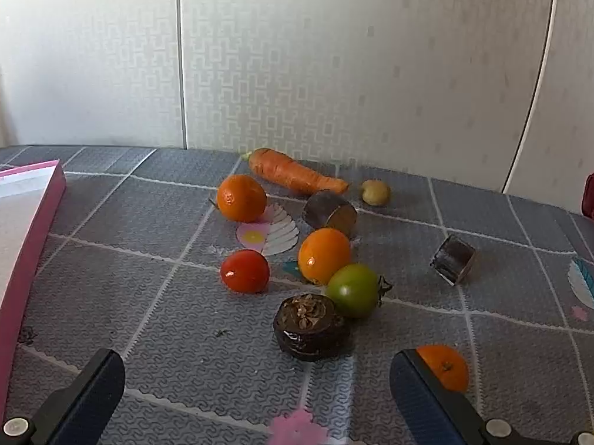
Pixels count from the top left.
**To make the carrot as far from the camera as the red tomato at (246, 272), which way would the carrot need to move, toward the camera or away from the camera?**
toward the camera

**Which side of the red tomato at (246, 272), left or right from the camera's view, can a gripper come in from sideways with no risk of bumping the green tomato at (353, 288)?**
left

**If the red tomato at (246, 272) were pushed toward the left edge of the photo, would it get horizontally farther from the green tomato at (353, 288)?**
yes

